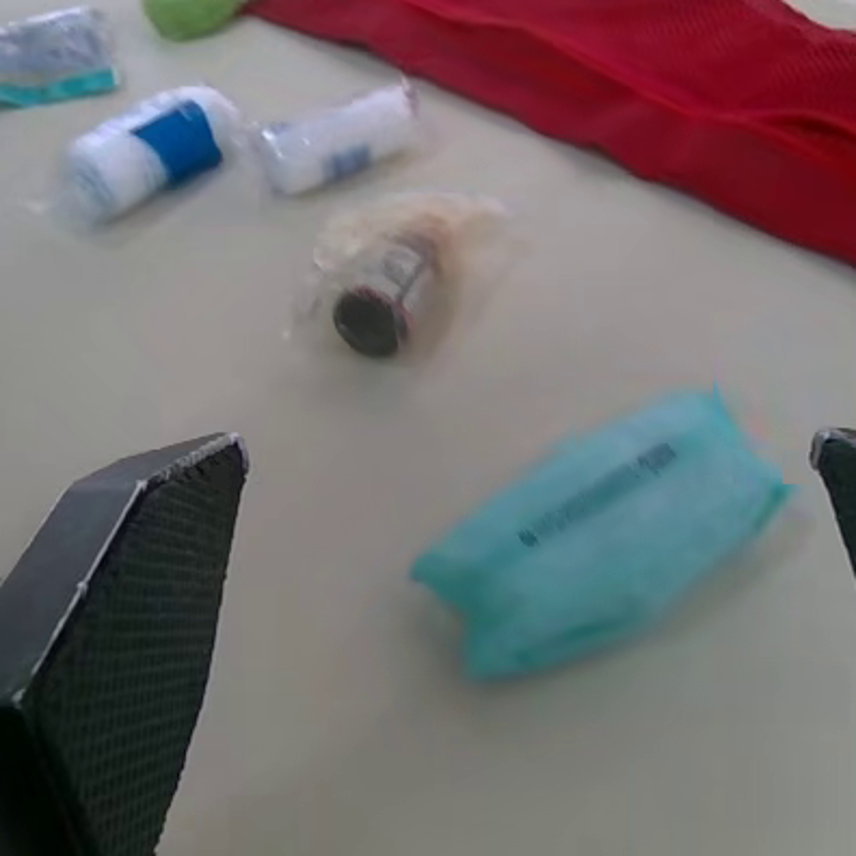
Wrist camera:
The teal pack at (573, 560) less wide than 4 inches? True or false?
true
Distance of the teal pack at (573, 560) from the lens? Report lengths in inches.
~8.1 inches
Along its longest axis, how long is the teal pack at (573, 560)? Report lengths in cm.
~9.2 centimeters
